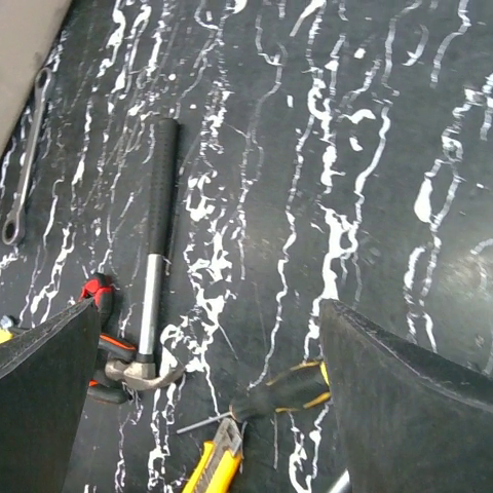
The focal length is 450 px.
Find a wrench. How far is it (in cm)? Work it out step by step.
Pixel: (14, 226)
Endpoints: (11, 244), (44, 66)
Span in pixels = sqrt((44 - 11)^2 + (244 - 66)^2) = 181 px
Actual span: about 23.3 cm
Distance from the camera = focal length * actual span / span in pixels = 450 * 23.3 / 181 = 57.9 cm
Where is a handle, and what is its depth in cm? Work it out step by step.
Pixel: (165, 130)
Endpoints: (157, 253), (166, 118)
Span in pixels = sqrt((166 - 157)^2 + (253 - 118)^2) = 135 px
Actual span: about 12.6 cm
Distance from the camera = focal length * actual span / span in pixels = 450 * 12.6 / 135 = 42.0 cm
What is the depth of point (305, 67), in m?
0.34
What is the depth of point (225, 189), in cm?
37.4
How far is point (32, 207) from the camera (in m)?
0.56
